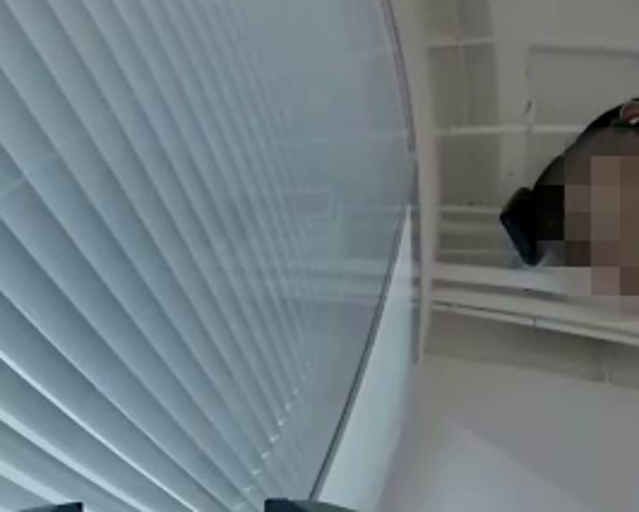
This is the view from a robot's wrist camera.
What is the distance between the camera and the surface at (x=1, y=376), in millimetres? 110 millimetres
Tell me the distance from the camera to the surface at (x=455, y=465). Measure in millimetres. 1536 millimetres
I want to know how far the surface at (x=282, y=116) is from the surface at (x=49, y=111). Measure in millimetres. 246 millimetres
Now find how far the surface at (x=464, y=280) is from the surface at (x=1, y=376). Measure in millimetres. 1971 millimetres
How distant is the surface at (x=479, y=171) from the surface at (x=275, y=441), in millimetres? 1940 millimetres
